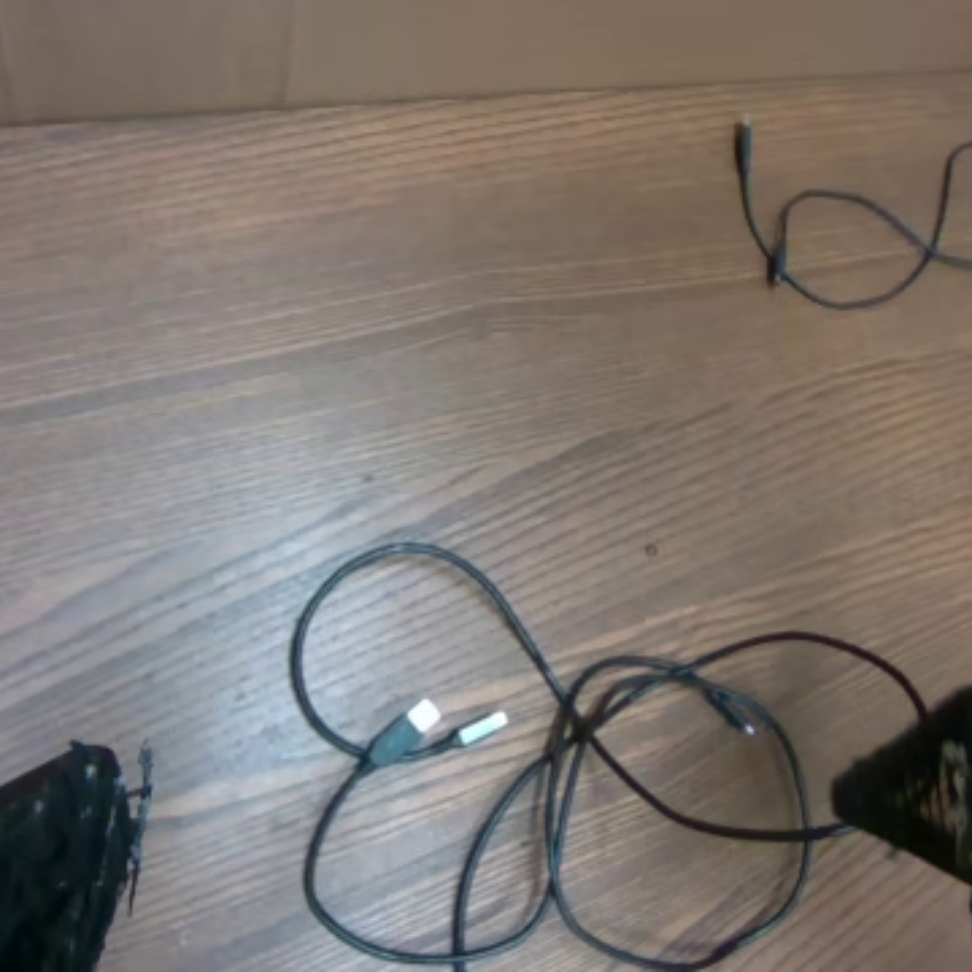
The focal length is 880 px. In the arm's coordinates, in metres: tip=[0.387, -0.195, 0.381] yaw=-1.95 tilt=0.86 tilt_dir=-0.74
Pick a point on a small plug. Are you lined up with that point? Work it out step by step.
Small plug: at (400, 738)
Where the gripper would land if lowered straight down: (257, 790)
Offset right in the image ≈ 0.069 m
Offset up in the image ≈ 0.027 m
Image right, in the arm's axes = (cos(yaw), sin(yaw)) = (cos(-1.95), sin(-1.95)) = (-0.370, -0.929)
Image up, in the arm's axes = (-sin(yaw), cos(yaw)) = (0.929, -0.370)
Move = offset right × image right + offset up × image up = 0.069 × (-0.370, -0.929) + 0.027 × (0.929, -0.370) = (0.000, -0.074) m
Goal = tip + move = (0.387, -0.195) + (0.000, -0.074) = (0.387, -0.269) m
Length of the move = √(0.000² + (-0.074)²) = 0.074 m
Lined up (within 0.02 m)? 0.074 ≥ 0.02, so no
